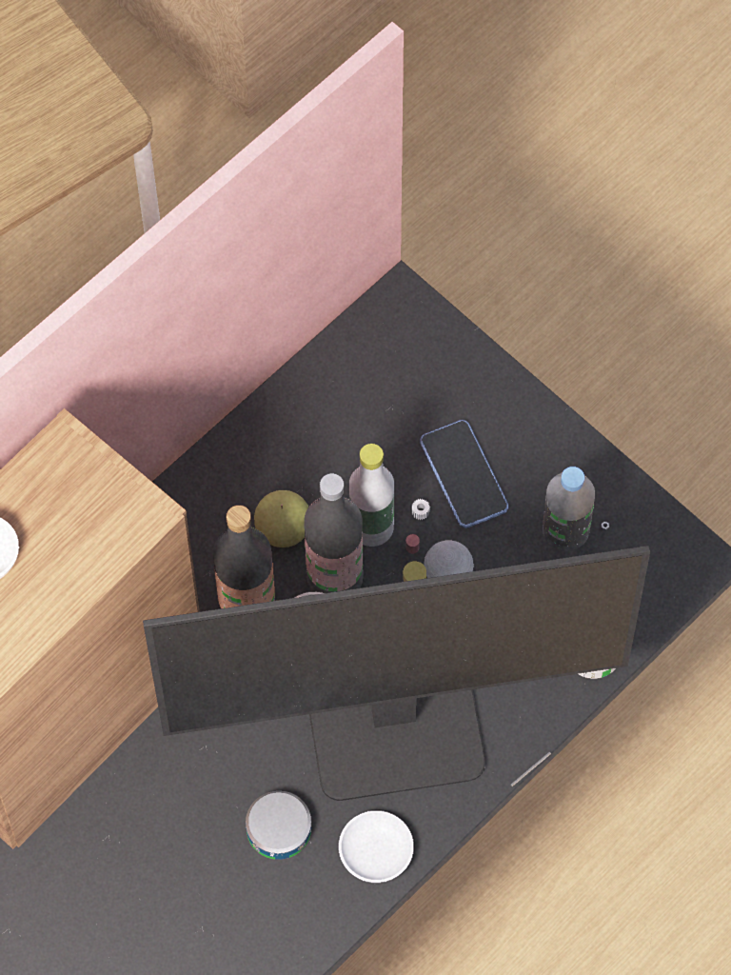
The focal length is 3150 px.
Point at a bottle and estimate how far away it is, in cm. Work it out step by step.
Location: (243, 563)
Endpoints: (213, 559), (271, 552)
Apparent span = sqrt((271 - 213)^2 + (559 - 552)^2) = 58 px
Actual span ≈ 7.5 cm
Depth = focal length * actual span / apparent span = 3150 * 7.5 / 58 = 407.3 cm
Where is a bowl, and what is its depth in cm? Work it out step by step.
Location: (376, 846)
Endpoints: (339, 846), (412, 846)
Apparent span = 412 - 339 = 73 px
Actual span ≈ 9.5 cm
Depth = focal length * actual span / apparent span = 3150 * 9.5 / 73 = 409.9 cm
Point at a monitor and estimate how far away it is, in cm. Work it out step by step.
Location: (396, 662)
Endpoints: (161, 722), (630, 653)
Apparent span = sqrt((630 - 161)^2 + (722 - 653)^2) = 474 px
Actual span ≈ 60.6 cm
Depth = focal length * actual span / apparent span = 3150 * 60.6 / 474 = 402.7 cm
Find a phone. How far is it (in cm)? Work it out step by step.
Location: (464, 473)
Endpoints: (441, 484), (487, 462)
Apparent span = sqrt((487 - 441)^2 + (484 - 462)^2) = 51 px
Actual span ≈ 7.2 cm
Depth = focal length * actual span / apparent span = 3150 * 7.2 / 51 = 444.7 cm
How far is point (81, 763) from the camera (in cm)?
409.4
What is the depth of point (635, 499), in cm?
431.8
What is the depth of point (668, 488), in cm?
502.1
